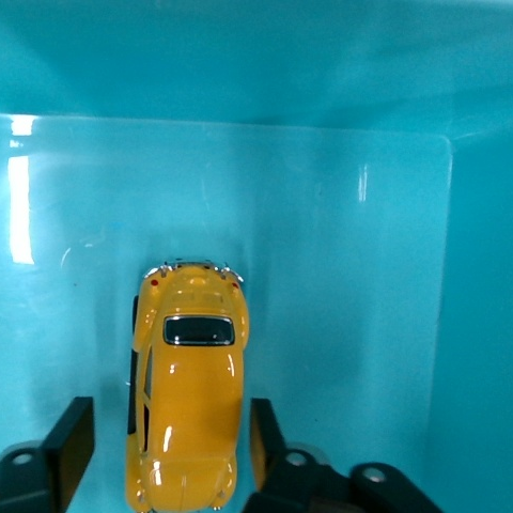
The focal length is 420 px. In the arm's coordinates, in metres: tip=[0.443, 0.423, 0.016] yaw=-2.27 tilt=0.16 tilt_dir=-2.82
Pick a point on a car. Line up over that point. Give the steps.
Car: pixel (187, 395)
Going straight down, the gripper lands at: (171, 417)
Gap right in the picture ≈ 0.004 m
Gap up in the picture ≈ 0.018 m
Picture right, in the arm's axes = (cos(yaw), sin(yaw)) = (cos(-2.27), sin(-2.27)) = (-0.644, -0.765)
Picture up, in the arm's axes = (-sin(yaw), cos(yaw)) = (0.765, -0.644)
Move = gap right * picture right + gap up * picture up = 0.004 * (-0.644, -0.765) + 0.018 * (0.765, -0.644) = (0.011, -0.015) m
Target = tip + move = (0.443, 0.423) + (0.011, -0.015) = (0.454, 0.408) m
Distance to move = sqrt(0.011^2 + (-0.015)^2) = 0.019 m
Lined up to begin with (within 0.02 m)? 0.019 < 0.02, so yes
